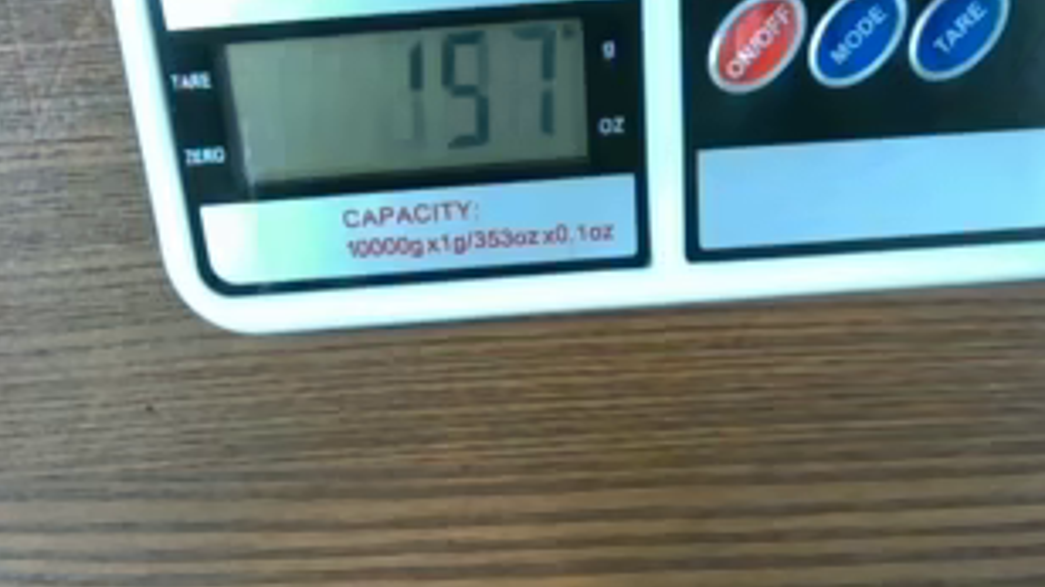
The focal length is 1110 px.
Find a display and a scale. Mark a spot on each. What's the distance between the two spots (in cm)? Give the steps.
Display: pixel (415, 100), depth ~ 15.7 cm
Scale: pixel (581, 62), depth ~ 15.6 cm
Offset in the image plane ~ 2.4 cm
Depth offset = 15.7 - 15.6 = 0.1 cm
Distance = sqrt(offset in the image plane**2 + depth offset**2) = sqrt(2.4**2 + 0.1**2) = 2.4 cm
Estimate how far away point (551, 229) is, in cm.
16.4
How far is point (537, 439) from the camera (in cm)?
19.1
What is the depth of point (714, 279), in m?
0.168
